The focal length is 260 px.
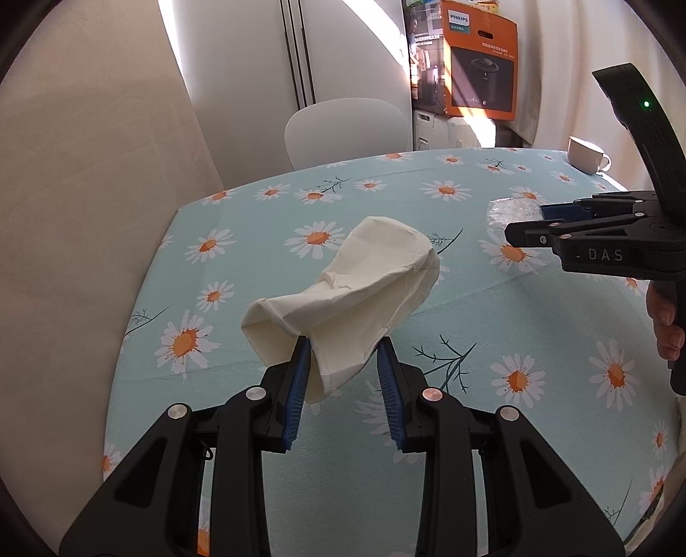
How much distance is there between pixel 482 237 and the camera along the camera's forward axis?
0.783ft

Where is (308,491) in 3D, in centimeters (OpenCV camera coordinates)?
(-1.8, 11.3, 10.6)

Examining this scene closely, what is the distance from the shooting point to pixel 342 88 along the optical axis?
0.91m

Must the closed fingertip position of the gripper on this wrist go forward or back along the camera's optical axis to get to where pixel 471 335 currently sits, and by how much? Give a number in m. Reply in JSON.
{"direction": "forward", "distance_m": 0.034}

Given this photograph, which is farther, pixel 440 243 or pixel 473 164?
pixel 473 164

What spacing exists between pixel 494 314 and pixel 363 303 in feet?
0.39

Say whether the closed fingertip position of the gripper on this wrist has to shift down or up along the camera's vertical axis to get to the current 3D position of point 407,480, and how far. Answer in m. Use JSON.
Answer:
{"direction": "down", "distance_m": 0.070}

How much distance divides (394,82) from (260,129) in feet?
2.10

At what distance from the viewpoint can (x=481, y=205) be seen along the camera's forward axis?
0.28 meters

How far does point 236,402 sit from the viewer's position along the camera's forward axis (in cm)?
7.0

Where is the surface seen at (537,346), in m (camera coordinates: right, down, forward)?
(0.139, 0.048, 0.147)

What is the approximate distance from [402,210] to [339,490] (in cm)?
27.0

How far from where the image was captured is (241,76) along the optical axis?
0.77 metres

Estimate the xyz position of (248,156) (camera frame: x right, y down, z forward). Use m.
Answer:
(-0.412, -0.537, 1.017)

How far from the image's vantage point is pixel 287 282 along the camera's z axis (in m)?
0.22

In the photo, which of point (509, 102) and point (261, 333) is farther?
point (509, 102)

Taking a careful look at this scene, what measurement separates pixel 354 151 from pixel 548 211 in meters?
0.69

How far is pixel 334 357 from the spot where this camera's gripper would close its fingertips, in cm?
2.1

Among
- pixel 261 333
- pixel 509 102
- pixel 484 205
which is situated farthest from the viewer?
pixel 509 102

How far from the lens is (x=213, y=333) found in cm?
19.0

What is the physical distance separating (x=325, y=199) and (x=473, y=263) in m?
0.20

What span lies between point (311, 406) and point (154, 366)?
139mm

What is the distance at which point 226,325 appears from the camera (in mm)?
195

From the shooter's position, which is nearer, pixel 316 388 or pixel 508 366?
pixel 316 388

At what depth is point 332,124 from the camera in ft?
2.31

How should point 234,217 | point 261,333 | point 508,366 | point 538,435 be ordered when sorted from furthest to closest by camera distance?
point 234,217 > point 508,366 > point 261,333 > point 538,435

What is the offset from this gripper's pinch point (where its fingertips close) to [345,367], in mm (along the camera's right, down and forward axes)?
(2, 3, -23)
